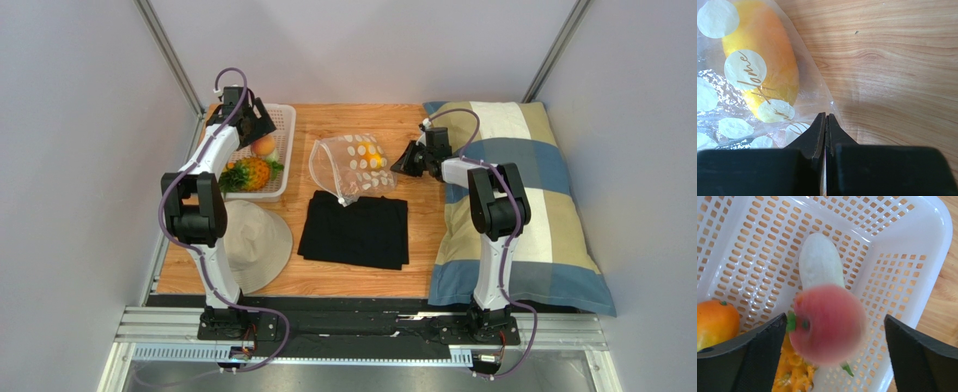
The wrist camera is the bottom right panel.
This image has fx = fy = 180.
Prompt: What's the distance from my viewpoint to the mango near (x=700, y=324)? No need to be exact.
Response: 184 mm

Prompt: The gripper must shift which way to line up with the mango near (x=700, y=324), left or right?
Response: Left

